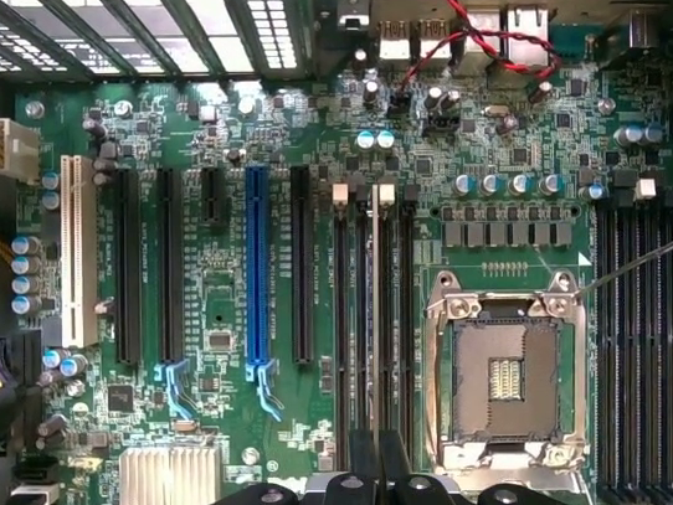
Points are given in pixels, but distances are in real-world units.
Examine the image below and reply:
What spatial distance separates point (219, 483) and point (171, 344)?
0.228 ft

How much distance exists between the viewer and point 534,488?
21.7 cm

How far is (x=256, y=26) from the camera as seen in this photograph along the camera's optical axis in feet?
0.59

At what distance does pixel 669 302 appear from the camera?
0.741 ft

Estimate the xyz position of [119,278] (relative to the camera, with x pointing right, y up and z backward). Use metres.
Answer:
(-0.098, -0.012, -0.220)

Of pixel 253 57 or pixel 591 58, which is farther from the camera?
pixel 591 58

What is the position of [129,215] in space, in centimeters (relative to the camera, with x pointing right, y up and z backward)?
(-9.5, 1.7, -22.5)

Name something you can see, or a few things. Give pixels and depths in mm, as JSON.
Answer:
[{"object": "ram", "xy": [375, 305], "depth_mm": 221}, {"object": "processor socket", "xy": [505, 380], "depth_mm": 229}]

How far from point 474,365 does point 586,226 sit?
3.34 inches

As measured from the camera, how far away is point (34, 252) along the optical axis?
226 millimetres

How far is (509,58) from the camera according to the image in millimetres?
203

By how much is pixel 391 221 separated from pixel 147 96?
130 mm

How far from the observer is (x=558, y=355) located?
0.23 metres

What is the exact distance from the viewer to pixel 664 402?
0.23m

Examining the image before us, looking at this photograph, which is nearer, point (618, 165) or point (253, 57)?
point (253, 57)

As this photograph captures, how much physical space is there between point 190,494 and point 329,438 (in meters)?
0.07

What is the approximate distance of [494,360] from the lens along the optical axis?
0.751ft
